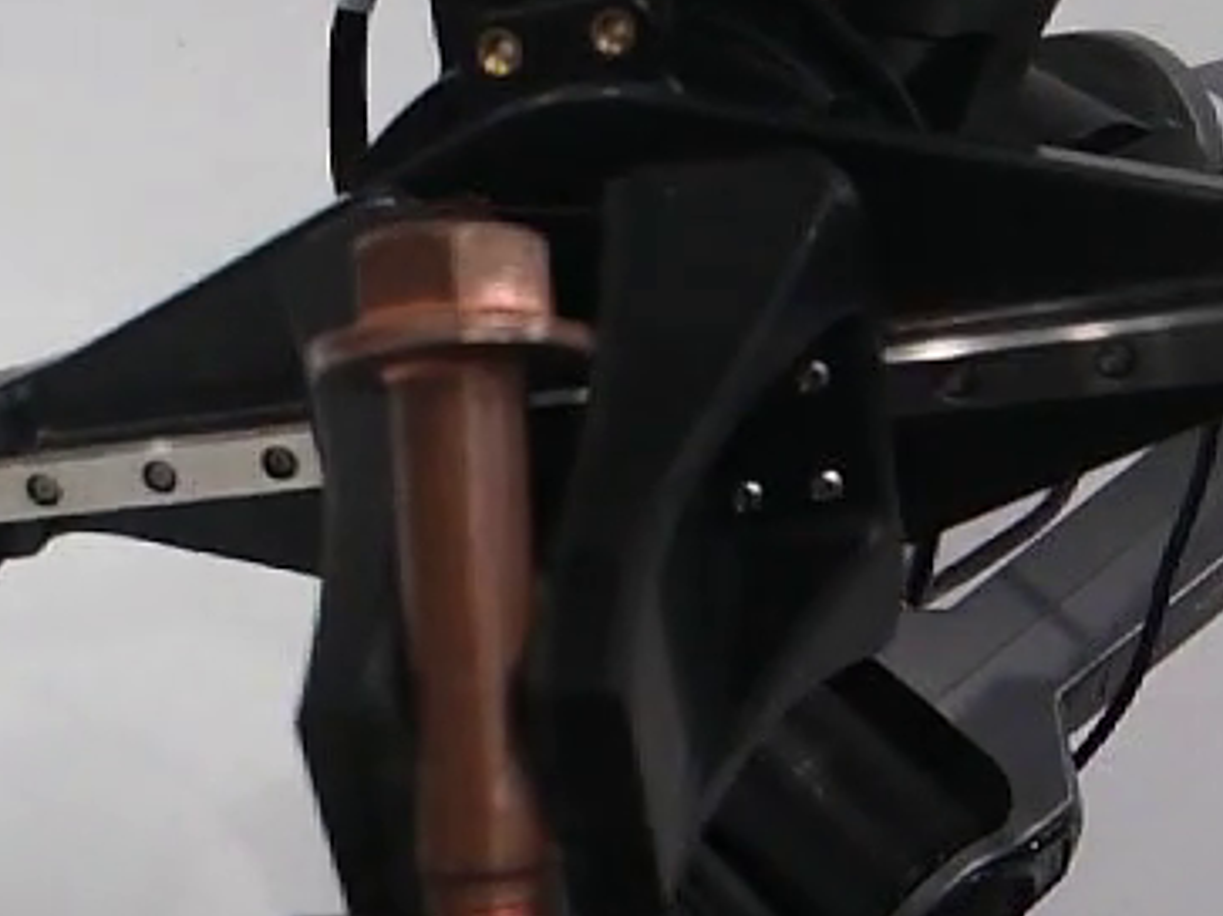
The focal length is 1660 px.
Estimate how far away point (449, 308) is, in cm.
11.1
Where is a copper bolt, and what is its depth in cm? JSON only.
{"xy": [449, 287], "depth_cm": 11.2}
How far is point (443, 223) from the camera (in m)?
0.113
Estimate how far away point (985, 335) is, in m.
0.171
